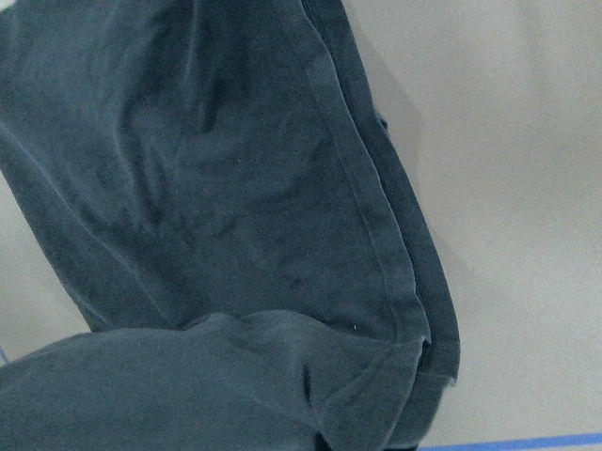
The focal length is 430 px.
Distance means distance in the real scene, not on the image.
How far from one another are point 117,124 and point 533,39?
299mm

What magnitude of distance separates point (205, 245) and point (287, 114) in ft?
0.435

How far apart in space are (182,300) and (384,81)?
25.0cm

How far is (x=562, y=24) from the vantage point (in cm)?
24.9

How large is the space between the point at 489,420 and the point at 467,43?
0.286 meters

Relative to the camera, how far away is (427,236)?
0.310m

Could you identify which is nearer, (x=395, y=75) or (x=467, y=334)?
(x=395, y=75)

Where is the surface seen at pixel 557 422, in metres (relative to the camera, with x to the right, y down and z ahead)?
(0.195, 0.152, 0.331)

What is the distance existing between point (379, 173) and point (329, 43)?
0.093m

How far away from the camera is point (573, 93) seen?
10.17 inches

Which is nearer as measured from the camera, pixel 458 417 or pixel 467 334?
pixel 467 334

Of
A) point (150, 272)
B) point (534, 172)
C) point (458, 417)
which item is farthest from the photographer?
point (150, 272)

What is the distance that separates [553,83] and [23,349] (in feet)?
1.932

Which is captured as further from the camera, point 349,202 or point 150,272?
point 150,272

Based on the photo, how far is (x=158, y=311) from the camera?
0.401m

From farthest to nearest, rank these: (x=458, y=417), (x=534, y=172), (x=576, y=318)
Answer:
(x=458, y=417), (x=576, y=318), (x=534, y=172)

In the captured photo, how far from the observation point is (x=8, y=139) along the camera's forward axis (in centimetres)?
39.7

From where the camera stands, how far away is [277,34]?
0.952 feet

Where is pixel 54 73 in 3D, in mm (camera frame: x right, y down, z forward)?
(-206, -125, 361)

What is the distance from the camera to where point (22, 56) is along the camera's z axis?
36.5 centimetres

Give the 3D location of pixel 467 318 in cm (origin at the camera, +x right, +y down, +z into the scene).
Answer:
(12.4, 7.0, 32.5)

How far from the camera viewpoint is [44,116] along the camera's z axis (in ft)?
1.232

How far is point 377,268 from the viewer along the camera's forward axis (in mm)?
319
